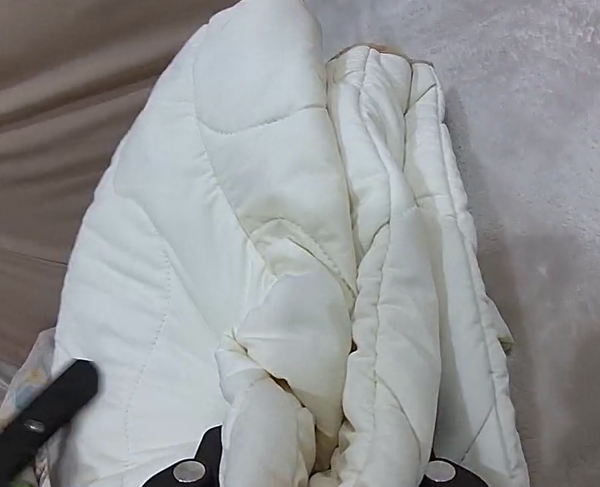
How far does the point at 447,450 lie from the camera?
91 mm

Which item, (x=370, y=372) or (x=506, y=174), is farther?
(x=506, y=174)

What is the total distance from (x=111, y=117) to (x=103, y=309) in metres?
0.494

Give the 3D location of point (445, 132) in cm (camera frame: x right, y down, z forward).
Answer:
(5.9, -4.7, 15.8)

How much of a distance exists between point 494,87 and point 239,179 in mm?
140

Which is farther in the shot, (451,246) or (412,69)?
(412,69)

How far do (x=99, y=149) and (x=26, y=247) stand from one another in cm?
28.7

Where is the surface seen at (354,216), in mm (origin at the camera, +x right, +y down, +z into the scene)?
(16, -8, 122)

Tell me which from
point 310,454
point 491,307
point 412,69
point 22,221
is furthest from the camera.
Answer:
point 22,221

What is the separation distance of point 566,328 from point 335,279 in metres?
0.071

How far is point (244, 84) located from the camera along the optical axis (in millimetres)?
149

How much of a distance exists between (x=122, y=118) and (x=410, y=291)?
0.606m

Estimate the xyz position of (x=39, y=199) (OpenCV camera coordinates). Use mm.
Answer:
(-470, -92, 630)

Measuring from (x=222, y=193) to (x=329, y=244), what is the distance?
49mm

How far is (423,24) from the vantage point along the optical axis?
0.270 m

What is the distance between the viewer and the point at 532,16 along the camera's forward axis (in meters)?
0.185

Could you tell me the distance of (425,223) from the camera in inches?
4.88

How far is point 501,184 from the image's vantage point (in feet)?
0.498

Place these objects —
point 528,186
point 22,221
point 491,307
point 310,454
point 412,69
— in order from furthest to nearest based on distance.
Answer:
point 22,221
point 412,69
point 528,186
point 491,307
point 310,454

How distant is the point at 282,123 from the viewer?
0.138 metres

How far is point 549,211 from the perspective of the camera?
12.7 centimetres

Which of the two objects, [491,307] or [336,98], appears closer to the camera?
[491,307]

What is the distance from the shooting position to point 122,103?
0.563 metres
